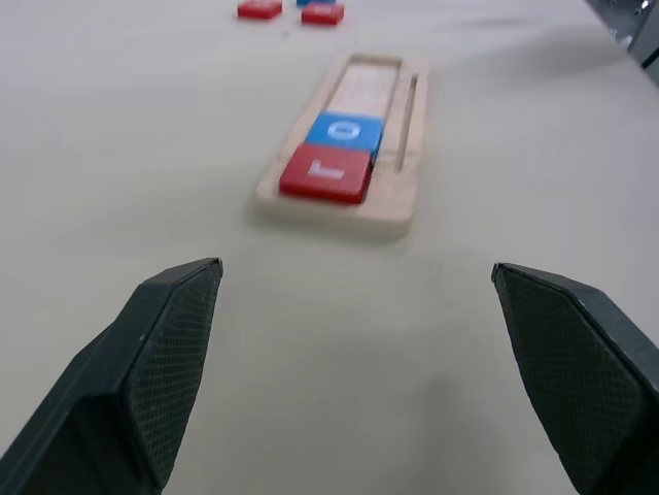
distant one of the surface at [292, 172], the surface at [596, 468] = the surface at [292, 172]
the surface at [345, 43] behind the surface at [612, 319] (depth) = 27.0 centimetres
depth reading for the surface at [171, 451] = 7.0 centimetres
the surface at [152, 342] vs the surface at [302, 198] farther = the surface at [302, 198]
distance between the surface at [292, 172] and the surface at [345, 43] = 21.9 centimetres
